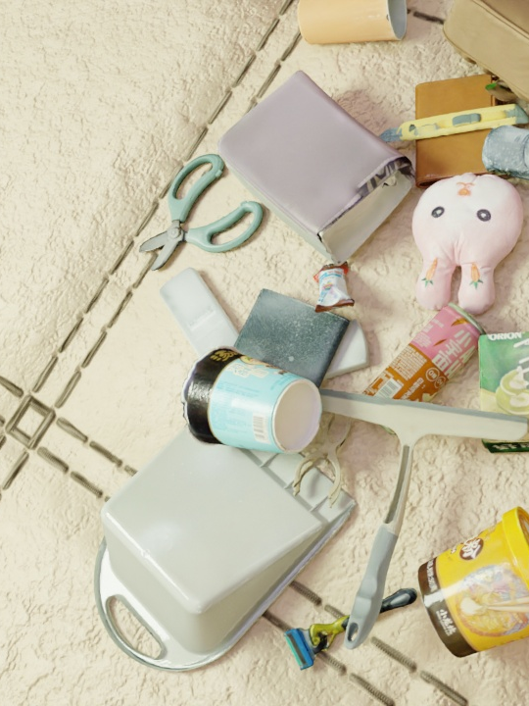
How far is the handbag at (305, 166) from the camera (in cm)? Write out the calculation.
Edge pixels: (251, 109), (383, 222)
Actual span parallel to the image plane: about 20.3 cm
Span in pixels = sqrt((383 - 251)^2 + (222 - 109)^2) = 174 px
Focal length: about 900 px
Depth = focal length * actual span / span in pixels = 900 * 20.3 / 174 = 105.0 cm
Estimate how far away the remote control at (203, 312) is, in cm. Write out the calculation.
Edge pixels: (181, 271), (230, 347)
Actual span parallel to the image plane: about 10.9 cm
Span in pixels = sqrt((230 - 181)^2 + (347 - 271)^2) = 90 px
Depth = focal length * actual span / span in pixels = 900 * 10.9 / 90 = 109.0 cm
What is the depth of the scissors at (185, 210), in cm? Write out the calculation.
Edge pixels: (139, 247), (222, 174)
Actual span parallel to the image plane: about 13.9 cm
Span in pixels = sqrt((222 - 139)^2 + (247 - 174)^2) = 111 px
Depth = focal length * actual span / span in pixels = 900 * 13.9 / 111 = 112.7 cm
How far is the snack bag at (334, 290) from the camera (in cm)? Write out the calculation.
Edge pixels: (330, 263), (330, 310)
Actual span parallel to the image plane: about 5.2 cm
Span in pixels = 310 - 263 = 47 px
Depth = focal length * actual span / span in pixels = 900 * 5.2 / 47 = 99.6 cm
